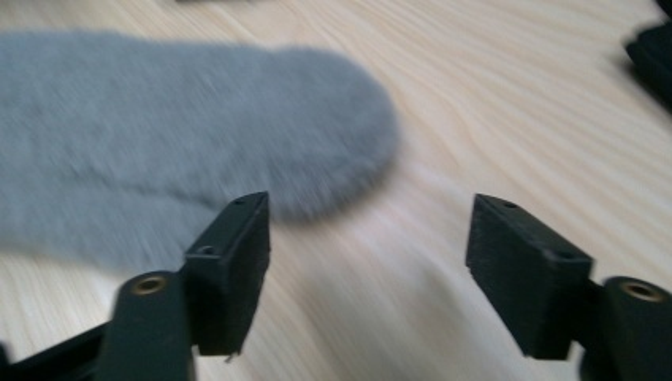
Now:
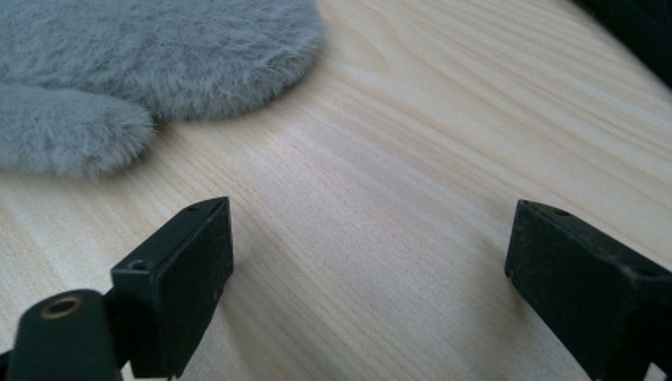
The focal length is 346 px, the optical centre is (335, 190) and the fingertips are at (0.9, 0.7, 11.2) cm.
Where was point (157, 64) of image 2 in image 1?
[243, 175]
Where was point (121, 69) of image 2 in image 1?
[210, 178]
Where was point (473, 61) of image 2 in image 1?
[546, 167]
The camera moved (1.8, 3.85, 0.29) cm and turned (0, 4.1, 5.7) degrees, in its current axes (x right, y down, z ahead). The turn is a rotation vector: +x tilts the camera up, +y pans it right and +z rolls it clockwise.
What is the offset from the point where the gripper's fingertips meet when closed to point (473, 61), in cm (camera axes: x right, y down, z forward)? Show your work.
In image 1: (546, 167)
Lens distortion: small
Without the rotation = (546, 167) rotated by (0, -4.1, -5.7) degrees = (510, 149)
Parallax in y = 149 - 61 = 88 px
Pixels from centre = 149 - 190 = -41 px
Depth = (focal length × move down - pixels from centre × move ahead) / parallax = (346 × 3.85 - (-41) × 0.29) / 88 = (1332.1 - (-11.89)) / 88 = 1343.99 / 88 = 15.3 cm
Right of the camera = (x - centre x) × depth / focal length = (473 - 335) × 15.3 / 346 = 6.1 cm
Down from the camera = (y - centre y) × depth / focal length = (61 - 190) × 15.3 / 346 = -5.7 cm
Offset = (right, down, depth) - fingertips = (6.1, -5.7, 15.3) - (0.9, 0.7, 11.2) = (5.2, -6.4, 4.1) cm
Would closing now pinch that exact spot? no
